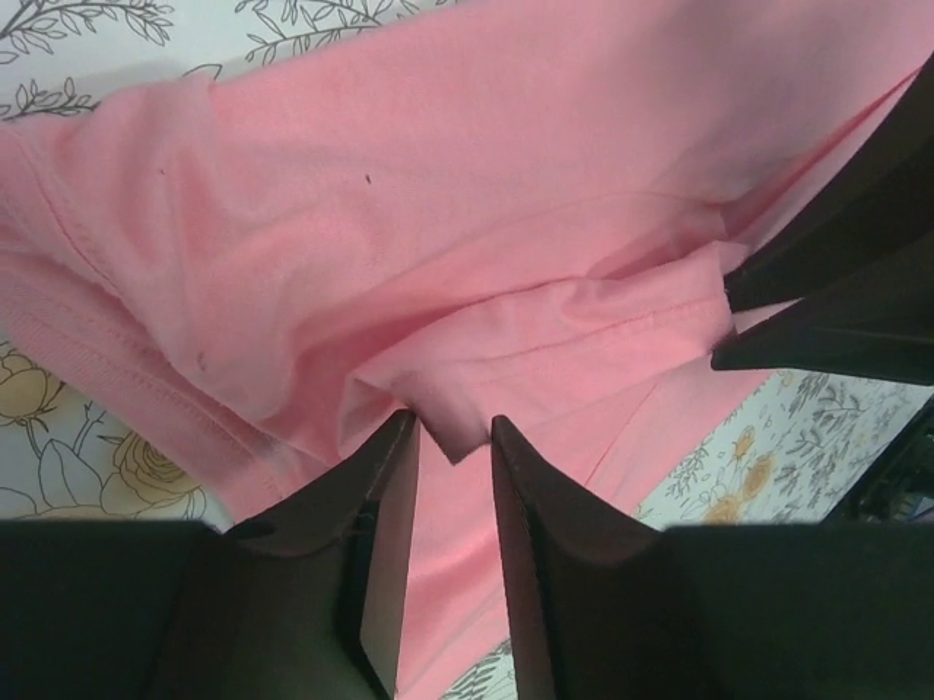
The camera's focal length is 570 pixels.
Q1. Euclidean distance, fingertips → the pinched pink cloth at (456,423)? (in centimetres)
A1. 0.6 centimetres.

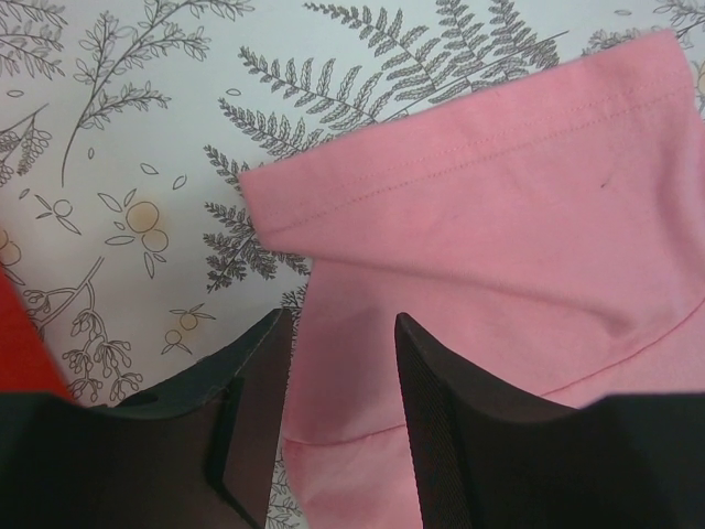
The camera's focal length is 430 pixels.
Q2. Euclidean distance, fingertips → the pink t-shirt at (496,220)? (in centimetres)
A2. 7.1 centimetres.

